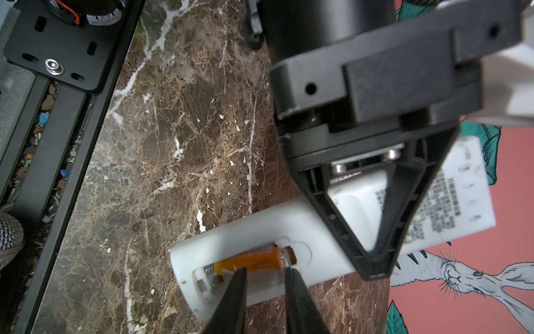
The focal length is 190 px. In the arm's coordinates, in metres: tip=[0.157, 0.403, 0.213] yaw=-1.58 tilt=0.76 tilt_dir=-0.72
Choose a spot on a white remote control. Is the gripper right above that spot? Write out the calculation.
White remote control: at (288, 228)
Spot straight below the gripper: (254, 273)
Gap right in the image: about 0.017 m
Gap up in the image: about 0.022 m
Image right, in the arm's axes = (cos(yaw), sin(yaw)) = (cos(-1.58), sin(-1.58)) = (-0.009, -1.000)
Image up, in the arm's axes = (-sin(yaw), cos(yaw)) = (1.000, -0.009)
Move = gap right * image right + gap up * image up = 0.017 * (-0.009, -1.000) + 0.022 * (1.000, -0.009) = (0.022, -0.017) m
Goal = tip + move = (0.157, 0.403) + (0.022, -0.017) = (0.179, 0.386) m
Length of the move = sqrt(0.022^2 + (-0.017)^2) = 0.028 m
Lined up (within 0.02 m)? 0.028 >= 0.02, so no
